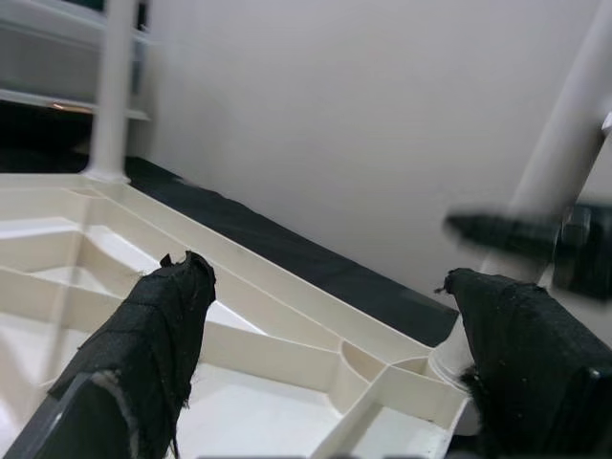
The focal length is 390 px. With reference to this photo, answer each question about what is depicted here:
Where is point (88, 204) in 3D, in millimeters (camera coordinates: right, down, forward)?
(-251, -28, 438)

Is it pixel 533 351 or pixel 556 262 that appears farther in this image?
pixel 556 262

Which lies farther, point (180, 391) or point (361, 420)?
point (361, 420)

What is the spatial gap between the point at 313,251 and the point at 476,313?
50.4cm

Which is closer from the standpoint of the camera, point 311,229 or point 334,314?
point 334,314

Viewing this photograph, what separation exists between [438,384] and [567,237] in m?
0.126

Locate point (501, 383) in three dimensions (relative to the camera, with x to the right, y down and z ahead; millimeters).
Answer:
(39, 32, 79)

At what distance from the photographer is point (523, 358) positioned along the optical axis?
74 millimetres

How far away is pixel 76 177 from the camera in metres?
0.484

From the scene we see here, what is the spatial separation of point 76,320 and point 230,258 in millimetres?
162

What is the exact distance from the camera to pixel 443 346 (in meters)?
0.294

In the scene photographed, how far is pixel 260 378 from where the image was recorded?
0.271 metres

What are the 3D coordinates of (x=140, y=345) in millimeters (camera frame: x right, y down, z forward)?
(-28, 19, 63)

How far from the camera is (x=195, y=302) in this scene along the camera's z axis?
90 millimetres

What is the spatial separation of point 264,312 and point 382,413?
127mm

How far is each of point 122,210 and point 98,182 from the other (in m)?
0.092

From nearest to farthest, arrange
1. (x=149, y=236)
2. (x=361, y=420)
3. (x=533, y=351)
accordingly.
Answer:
(x=533, y=351)
(x=361, y=420)
(x=149, y=236)

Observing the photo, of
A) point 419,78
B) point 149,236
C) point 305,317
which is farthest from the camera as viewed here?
point 419,78

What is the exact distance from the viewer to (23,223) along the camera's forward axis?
1.239ft

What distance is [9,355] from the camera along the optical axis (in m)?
0.205

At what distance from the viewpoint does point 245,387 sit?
25.7 centimetres

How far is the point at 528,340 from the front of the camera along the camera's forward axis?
0.237 ft

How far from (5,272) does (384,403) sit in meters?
0.265
